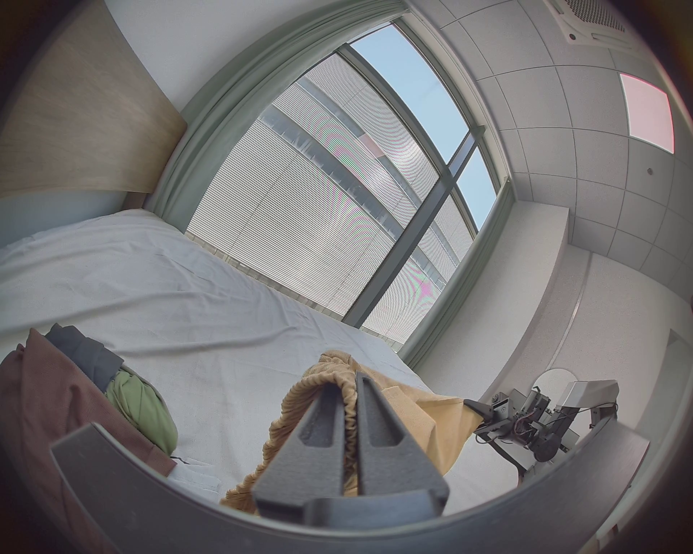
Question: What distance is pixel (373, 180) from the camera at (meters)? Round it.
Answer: The depth of pixel (373, 180) is 1.3m.

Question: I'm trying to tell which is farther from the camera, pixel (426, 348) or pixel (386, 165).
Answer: Of the two, pixel (426, 348) and pixel (386, 165), the farther is pixel (426, 348).

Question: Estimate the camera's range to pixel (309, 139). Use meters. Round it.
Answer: Pixel (309, 139) lies at roughly 1.0m from the camera.

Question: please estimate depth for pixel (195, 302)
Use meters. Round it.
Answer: The photo places pixel (195, 302) at a depth of 0.5m.

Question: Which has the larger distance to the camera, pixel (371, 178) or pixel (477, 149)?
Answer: Depth comparison of pixel (371, 178) and pixel (477, 149): the farther is pixel (477, 149).

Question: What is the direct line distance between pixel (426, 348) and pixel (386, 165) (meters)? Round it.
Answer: Pixel (426, 348) and pixel (386, 165) are 1.8m apart.

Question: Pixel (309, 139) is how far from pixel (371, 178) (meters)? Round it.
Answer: The estimated distance from pixel (309, 139) to pixel (371, 178) is 0.5m.

